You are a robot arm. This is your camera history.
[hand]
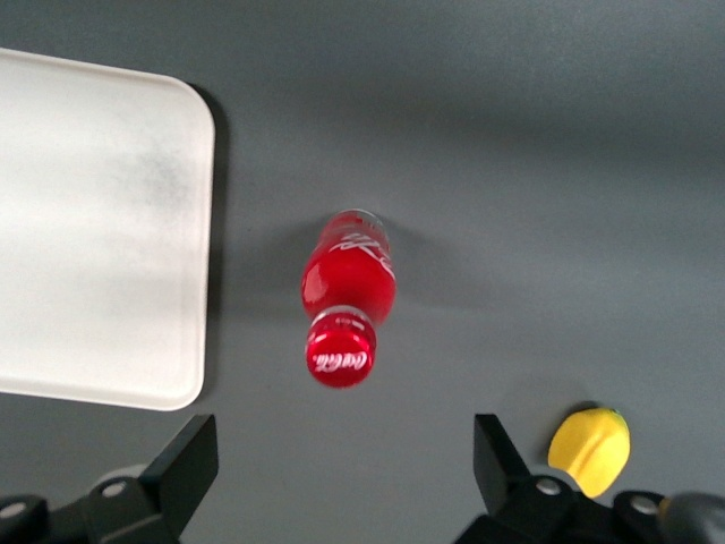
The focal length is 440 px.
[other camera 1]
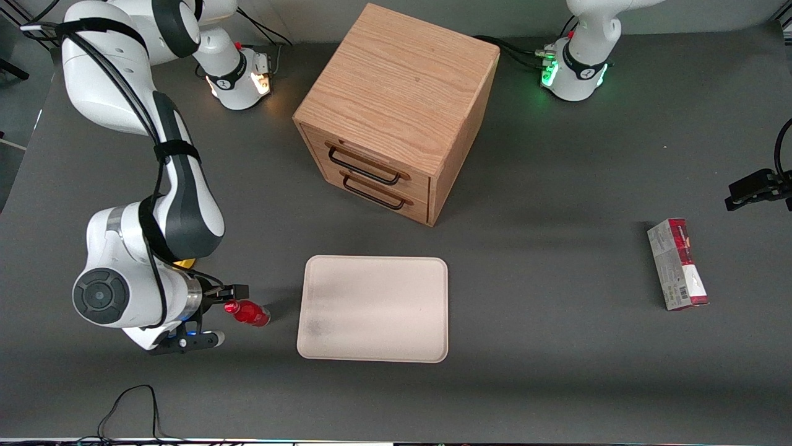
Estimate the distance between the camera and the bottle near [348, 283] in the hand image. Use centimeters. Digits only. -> 20.4
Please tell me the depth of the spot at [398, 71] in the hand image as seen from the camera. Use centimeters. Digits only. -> 30.2
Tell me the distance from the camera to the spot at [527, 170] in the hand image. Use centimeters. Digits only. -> 32.5
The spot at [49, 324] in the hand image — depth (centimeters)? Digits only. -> 35.1
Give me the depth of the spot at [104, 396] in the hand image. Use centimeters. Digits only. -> 37.0
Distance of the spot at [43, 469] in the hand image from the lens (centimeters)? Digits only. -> 39.6
